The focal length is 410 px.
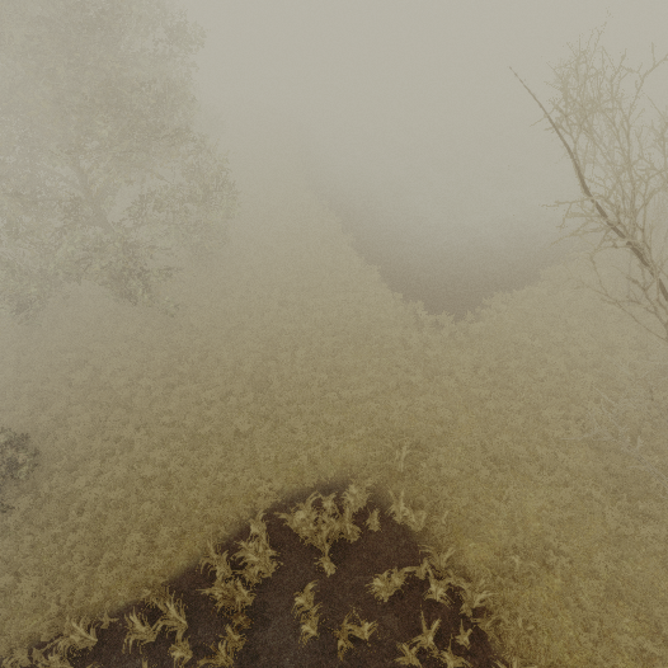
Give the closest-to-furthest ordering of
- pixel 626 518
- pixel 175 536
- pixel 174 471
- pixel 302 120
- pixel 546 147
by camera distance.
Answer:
pixel 626 518, pixel 175 536, pixel 174 471, pixel 546 147, pixel 302 120

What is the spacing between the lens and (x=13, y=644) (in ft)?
37.7

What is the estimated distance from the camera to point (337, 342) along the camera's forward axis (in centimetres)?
1875

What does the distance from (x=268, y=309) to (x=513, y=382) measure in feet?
40.5

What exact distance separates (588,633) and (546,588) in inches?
46.5

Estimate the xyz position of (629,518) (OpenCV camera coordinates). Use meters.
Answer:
(8.35, 5.24, 11.79)

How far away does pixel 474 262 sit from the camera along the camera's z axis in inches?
895

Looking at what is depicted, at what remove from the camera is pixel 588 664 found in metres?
9.84

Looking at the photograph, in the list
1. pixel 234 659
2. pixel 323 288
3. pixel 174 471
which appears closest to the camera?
pixel 234 659

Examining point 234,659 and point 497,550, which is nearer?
point 234,659

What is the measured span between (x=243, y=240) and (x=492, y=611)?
23.8 m

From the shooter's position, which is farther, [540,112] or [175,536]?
[540,112]

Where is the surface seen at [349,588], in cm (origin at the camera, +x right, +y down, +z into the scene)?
(44, 735, 1163)

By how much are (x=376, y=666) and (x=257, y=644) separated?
10.7ft

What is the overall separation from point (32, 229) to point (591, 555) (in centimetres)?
2489

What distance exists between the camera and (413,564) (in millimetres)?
11889

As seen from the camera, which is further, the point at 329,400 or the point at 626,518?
the point at 329,400

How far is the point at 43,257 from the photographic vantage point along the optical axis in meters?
19.6

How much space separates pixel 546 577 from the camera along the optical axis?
1126cm

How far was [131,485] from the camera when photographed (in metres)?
14.6
